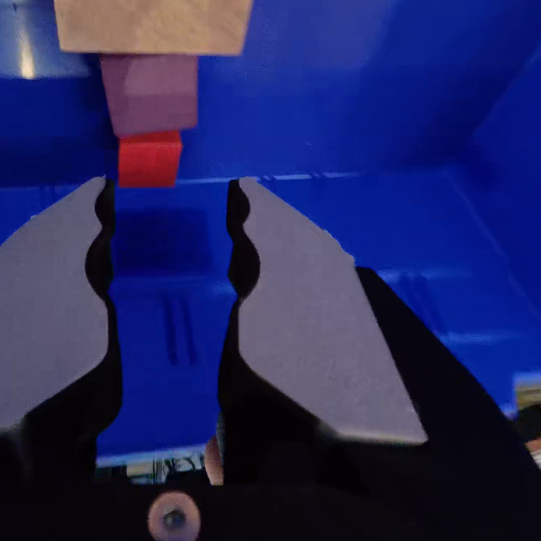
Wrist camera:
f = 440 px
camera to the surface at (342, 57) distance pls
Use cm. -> Around 15 centimeters.
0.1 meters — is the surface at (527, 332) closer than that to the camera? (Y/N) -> N.
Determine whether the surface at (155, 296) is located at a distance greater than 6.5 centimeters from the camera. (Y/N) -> Y.
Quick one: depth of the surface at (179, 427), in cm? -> Approximately 14 centimeters.
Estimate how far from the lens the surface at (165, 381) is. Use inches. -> It's about 6 inches away.
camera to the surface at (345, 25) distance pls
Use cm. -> Roughly 14 centimeters from the viewpoint.
